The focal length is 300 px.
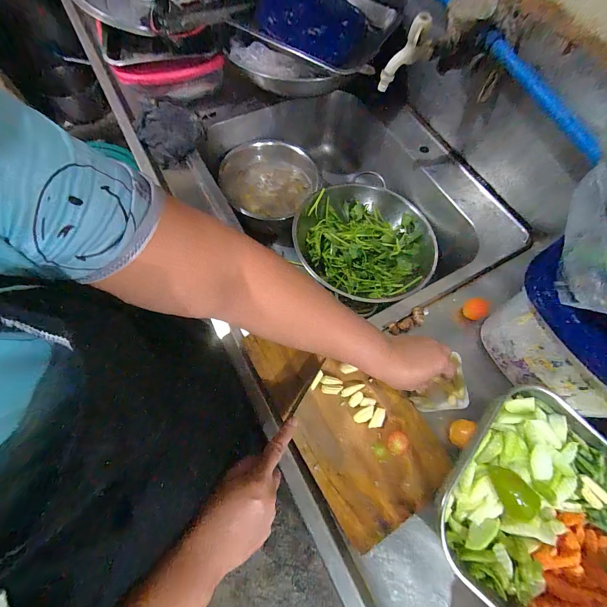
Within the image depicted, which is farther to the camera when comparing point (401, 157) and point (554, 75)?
point (401, 157)

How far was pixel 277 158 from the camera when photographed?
2.629 feet

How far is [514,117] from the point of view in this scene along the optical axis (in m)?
0.557

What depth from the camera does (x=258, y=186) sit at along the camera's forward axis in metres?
0.793

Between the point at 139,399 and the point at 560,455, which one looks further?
the point at 560,455

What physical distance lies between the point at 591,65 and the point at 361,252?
17.75 inches

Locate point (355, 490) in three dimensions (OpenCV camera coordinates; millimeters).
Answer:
(72, 260, 413)

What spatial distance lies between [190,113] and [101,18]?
238 mm

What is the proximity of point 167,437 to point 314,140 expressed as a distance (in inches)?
33.89

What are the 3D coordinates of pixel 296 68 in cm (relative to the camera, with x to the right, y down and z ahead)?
(-1.6, -49.9, 63.0)

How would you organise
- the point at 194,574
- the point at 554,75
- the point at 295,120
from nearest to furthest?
1. the point at 194,574
2. the point at 554,75
3. the point at 295,120

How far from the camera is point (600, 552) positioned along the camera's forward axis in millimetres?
399

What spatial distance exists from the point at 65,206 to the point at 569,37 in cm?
70.4

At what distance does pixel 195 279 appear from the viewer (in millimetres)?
285

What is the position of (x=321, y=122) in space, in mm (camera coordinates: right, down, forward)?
(52, -513, 845)

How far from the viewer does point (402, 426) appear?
448 mm

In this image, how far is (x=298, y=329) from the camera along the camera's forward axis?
1.149 feet

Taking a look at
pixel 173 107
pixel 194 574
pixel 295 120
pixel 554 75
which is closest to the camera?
pixel 194 574

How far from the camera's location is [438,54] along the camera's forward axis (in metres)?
0.538

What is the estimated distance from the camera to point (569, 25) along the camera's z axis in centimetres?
44.7

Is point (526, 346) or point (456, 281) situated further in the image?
point (456, 281)

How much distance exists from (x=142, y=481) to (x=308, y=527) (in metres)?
0.224

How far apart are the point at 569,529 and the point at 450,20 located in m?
0.801
